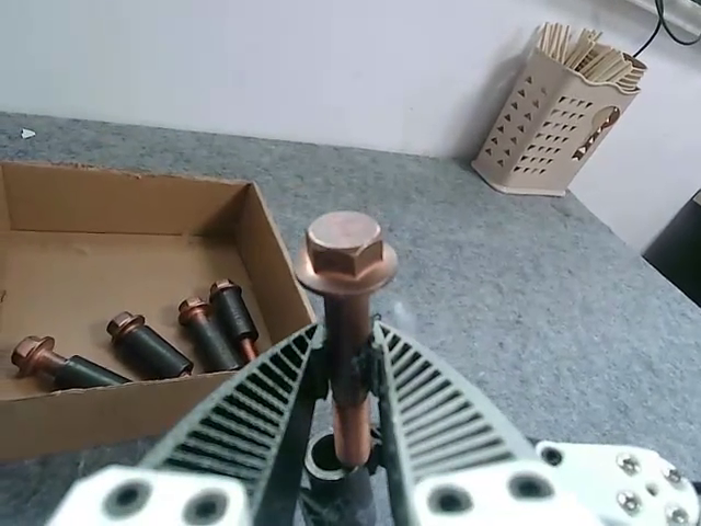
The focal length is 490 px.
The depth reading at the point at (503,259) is 51 centimetres.
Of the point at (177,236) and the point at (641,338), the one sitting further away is the point at (641,338).
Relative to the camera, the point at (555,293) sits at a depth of 50 centimetres.
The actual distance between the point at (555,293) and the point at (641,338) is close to 9 centimetres.
